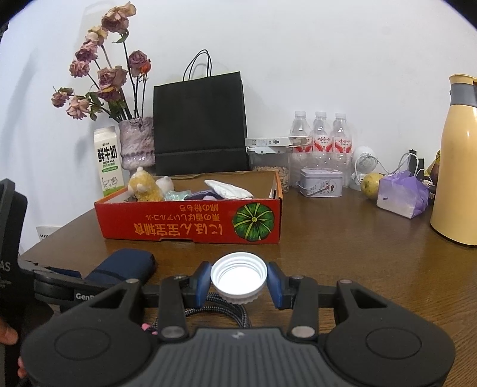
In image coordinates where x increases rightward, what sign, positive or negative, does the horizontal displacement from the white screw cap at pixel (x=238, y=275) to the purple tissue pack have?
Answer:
positive
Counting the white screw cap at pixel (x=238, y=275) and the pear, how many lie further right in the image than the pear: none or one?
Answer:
none
